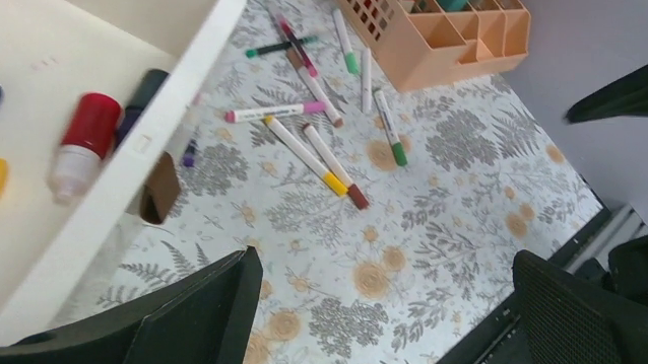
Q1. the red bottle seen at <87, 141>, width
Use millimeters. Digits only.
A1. 20

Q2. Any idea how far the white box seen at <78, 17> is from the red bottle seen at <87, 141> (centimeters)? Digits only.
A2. 10.3

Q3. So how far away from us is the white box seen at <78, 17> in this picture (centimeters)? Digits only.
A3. 26.3

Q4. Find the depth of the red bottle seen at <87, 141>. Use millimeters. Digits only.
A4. 214

